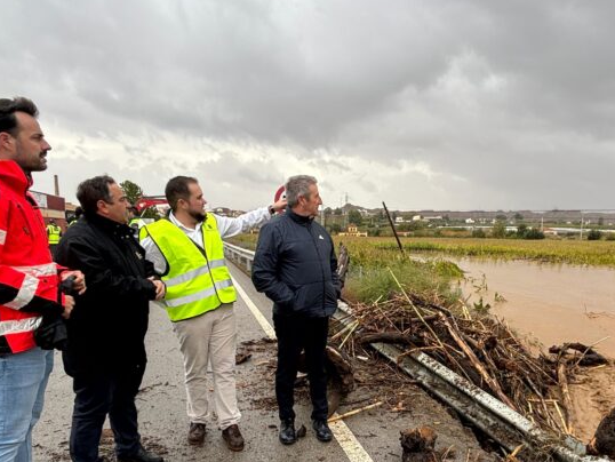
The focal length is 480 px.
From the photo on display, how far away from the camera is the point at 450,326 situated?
219 inches

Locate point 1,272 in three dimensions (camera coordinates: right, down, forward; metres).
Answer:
(-1.42, 0.23, 2.42)

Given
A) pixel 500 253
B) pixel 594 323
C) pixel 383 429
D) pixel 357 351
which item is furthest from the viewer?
pixel 500 253

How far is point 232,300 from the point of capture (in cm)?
402

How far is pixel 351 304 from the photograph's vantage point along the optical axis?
24.2 ft

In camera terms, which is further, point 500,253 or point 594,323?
point 500,253

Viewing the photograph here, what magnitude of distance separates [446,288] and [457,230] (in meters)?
71.3

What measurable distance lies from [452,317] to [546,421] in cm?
180

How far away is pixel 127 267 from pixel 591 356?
692cm

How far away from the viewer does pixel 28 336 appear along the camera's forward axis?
2.54 metres

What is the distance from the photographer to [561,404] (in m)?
5.33

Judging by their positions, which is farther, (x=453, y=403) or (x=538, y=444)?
(x=453, y=403)

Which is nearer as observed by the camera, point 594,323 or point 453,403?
point 453,403

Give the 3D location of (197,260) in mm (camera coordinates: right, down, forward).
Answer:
(-824, 265, 3824)

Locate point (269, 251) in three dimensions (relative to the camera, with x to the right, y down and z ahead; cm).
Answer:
(-28, 19, 385)

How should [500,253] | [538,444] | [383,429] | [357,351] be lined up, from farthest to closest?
[500,253] > [357,351] > [383,429] > [538,444]

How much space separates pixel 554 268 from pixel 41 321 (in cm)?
2405

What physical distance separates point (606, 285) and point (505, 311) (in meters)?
7.67

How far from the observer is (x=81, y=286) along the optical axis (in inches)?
113

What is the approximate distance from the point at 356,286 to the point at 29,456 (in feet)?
19.5

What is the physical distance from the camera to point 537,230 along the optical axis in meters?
60.5

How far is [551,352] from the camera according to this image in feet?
22.8

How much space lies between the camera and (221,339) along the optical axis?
3901mm
